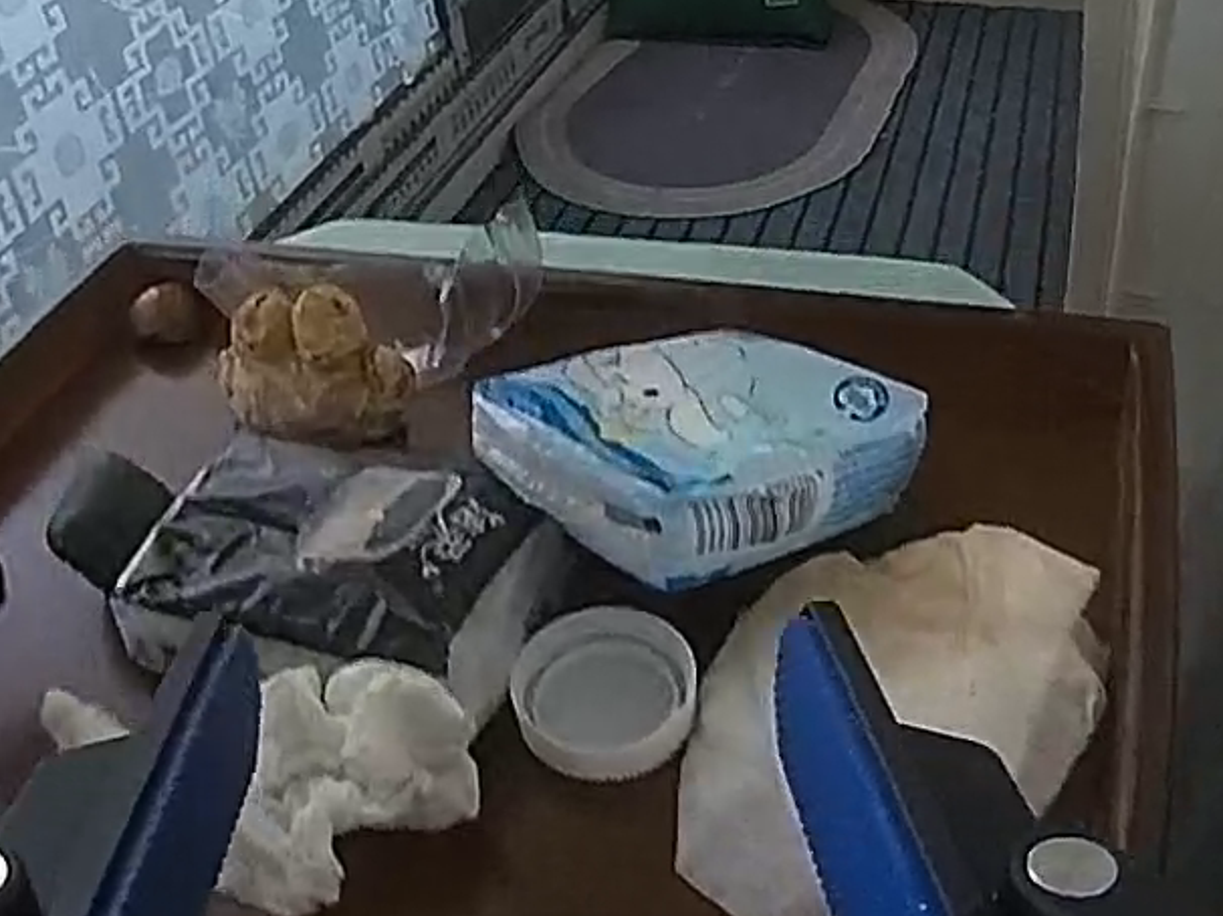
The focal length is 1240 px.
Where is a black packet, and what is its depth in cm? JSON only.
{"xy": [313, 541], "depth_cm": 21.4}
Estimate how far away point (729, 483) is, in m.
0.195
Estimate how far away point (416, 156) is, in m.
1.156
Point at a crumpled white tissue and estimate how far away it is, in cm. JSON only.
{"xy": [354, 755], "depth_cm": 17.8}
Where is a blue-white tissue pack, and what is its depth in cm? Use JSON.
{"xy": [699, 454], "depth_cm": 20.4}
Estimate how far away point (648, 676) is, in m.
0.203
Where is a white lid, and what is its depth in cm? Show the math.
Location: (606, 689)
Endpoints: (509, 695), (697, 695)
Span in pixels = 697 - 509 = 188 px
Actual span ≈ 3.2 cm
Distance = focal length × actual span / span in pixels = 1240 × 3.2 / 188 = 21.1 cm
